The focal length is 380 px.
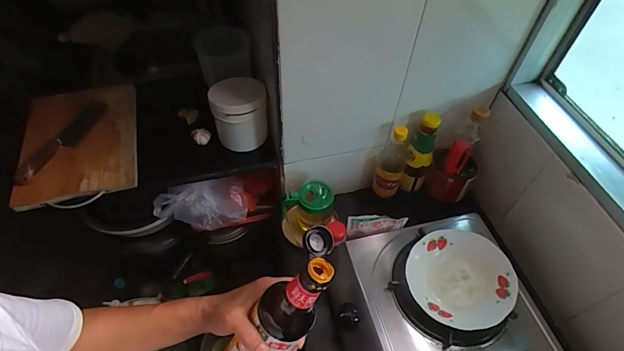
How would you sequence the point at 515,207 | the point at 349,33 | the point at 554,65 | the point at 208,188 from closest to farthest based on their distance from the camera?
1. the point at 349,33
2. the point at 554,65
3. the point at 515,207
4. the point at 208,188

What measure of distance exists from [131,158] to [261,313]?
24.83 inches

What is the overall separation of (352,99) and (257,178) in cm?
34.1

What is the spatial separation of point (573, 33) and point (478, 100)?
0.705ft

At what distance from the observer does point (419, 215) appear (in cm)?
104.0

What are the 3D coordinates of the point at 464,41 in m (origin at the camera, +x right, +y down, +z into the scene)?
(0.301, -0.265, 0.748)

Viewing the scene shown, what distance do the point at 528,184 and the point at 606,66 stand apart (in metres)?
0.270

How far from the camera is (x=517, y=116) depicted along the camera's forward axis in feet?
2.762

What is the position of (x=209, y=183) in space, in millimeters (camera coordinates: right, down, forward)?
(-275, 22, 1015)

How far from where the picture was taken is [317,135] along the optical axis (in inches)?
34.42

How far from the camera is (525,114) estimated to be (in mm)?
825

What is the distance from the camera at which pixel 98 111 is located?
1.006 metres

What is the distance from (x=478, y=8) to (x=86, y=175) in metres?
0.880

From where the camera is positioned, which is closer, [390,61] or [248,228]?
[390,61]

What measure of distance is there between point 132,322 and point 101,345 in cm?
3.9

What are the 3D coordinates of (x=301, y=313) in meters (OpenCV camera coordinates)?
(-0.011, 0.144, 0.395)

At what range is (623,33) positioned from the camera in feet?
2.319

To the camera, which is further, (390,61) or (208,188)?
(208,188)

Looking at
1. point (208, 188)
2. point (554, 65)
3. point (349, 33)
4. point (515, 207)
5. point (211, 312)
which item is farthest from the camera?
point (208, 188)

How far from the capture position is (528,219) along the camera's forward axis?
35.12 inches

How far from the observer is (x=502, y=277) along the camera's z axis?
0.737 m

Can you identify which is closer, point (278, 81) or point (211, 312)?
point (211, 312)

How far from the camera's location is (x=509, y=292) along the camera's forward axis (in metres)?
0.713
